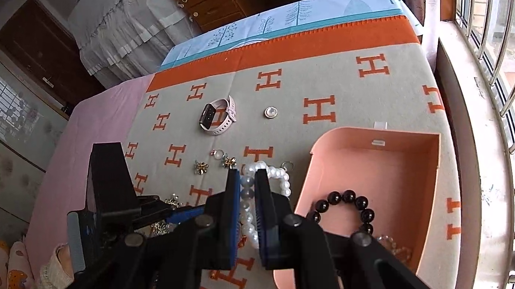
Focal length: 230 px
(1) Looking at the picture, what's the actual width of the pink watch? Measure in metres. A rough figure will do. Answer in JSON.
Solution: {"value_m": 0.07}
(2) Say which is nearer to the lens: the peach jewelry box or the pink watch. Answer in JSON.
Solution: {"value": "peach jewelry box"}
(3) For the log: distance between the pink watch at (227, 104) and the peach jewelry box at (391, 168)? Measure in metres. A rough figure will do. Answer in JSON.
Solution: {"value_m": 0.28}
